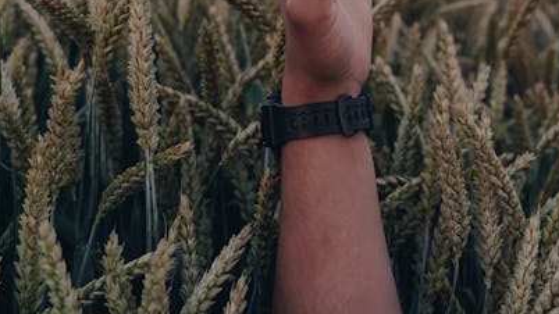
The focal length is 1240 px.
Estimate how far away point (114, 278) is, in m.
0.651
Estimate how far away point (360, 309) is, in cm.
72.1
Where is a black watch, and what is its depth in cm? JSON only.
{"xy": [313, 118], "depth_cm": 76.2}
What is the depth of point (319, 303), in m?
0.723
